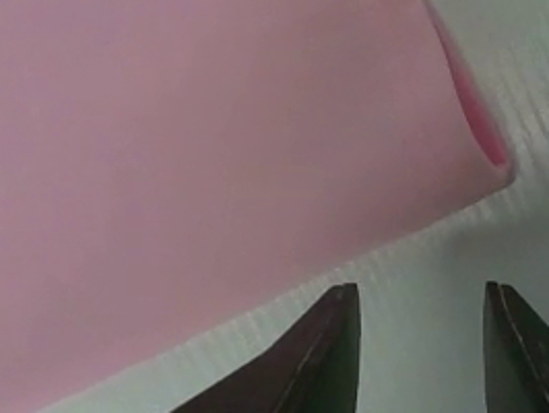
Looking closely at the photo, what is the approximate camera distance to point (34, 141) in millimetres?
237

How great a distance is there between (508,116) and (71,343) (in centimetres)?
13.9

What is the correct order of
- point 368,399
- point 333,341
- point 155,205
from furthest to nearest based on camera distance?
1. point 155,205
2. point 368,399
3. point 333,341

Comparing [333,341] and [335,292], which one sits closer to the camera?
[333,341]

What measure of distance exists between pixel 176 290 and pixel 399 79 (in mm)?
83

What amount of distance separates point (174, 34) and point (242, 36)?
0.76 inches

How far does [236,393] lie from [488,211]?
0.105m

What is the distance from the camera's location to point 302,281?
8.10 inches

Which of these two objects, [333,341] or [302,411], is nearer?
[302,411]

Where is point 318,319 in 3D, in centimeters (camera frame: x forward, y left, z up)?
(12.3, -0.7, -1.7)

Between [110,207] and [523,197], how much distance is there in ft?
0.366

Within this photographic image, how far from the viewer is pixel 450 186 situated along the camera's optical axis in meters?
0.186

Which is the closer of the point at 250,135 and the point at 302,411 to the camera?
the point at 302,411

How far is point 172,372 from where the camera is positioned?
0.742 feet

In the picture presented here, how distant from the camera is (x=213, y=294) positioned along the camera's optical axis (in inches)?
8.56

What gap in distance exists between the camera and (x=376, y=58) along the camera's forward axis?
0.191m

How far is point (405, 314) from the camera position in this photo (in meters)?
0.195

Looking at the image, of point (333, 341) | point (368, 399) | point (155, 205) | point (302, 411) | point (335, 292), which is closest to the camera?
point (302, 411)

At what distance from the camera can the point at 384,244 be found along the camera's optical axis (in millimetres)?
195

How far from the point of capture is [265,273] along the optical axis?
8.27 inches

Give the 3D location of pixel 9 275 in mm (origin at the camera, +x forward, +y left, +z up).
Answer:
(246, 74, -20)

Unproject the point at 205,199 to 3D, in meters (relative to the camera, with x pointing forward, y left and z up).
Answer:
(0.215, 0.017, 0.002)

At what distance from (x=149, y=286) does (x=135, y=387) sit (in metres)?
0.029
